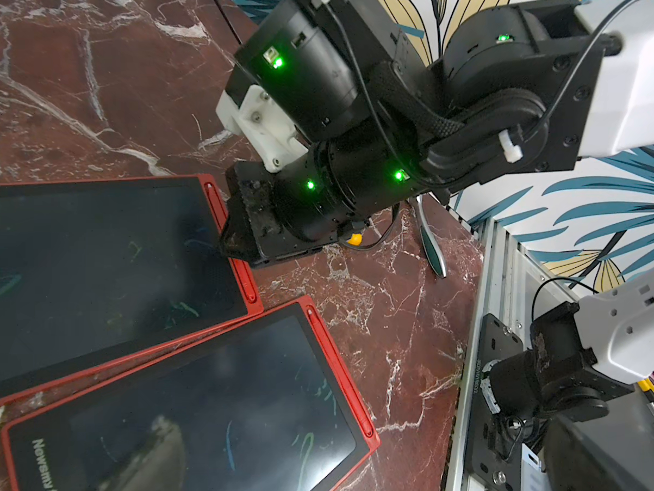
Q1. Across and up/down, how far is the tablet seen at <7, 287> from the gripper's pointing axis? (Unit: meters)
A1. Move the gripper 0.231 m left and 0.052 m down.

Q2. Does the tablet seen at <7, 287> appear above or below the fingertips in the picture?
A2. In the picture, the tablet seen at <7, 287> is above the fingertips.

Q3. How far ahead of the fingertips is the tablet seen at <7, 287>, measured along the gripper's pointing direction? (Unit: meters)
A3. That'd be 0.132 m.

